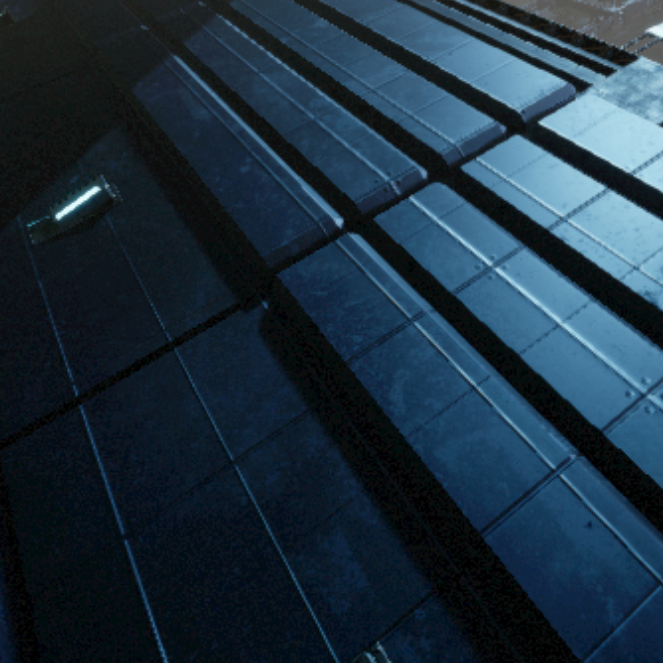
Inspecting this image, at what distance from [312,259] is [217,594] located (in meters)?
2.45

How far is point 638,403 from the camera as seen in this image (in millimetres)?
3658

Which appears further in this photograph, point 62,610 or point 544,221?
point 544,221

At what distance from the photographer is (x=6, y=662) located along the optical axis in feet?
13.7

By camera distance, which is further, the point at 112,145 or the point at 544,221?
the point at 112,145

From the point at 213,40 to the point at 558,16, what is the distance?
1169 inches

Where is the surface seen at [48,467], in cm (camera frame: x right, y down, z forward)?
(-188, 88, 501)

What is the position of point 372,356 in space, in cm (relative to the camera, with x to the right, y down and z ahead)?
(31, 15, 448)

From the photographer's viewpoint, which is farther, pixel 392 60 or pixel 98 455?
pixel 392 60

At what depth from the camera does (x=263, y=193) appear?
602 cm

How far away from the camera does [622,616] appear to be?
307cm

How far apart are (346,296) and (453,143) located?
1990mm

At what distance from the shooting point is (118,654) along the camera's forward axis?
13.2ft

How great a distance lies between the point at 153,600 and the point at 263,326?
1979mm

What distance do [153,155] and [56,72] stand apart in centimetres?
338

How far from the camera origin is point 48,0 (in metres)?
11.7

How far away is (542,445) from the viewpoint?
3.70 m

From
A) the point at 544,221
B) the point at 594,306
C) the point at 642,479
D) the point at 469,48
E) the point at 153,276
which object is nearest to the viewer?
the point at 642,479

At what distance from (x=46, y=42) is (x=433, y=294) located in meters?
8.77

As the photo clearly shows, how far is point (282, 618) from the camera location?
3.84 meters

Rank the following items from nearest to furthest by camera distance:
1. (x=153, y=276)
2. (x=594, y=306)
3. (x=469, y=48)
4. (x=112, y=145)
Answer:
(x=594, y=306)
(x=153, y=276)
(x=469, y=48)
(x=112, y=145)

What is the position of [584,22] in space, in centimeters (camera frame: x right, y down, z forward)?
(1335, -1640, 3012)

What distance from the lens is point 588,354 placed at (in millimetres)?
3962
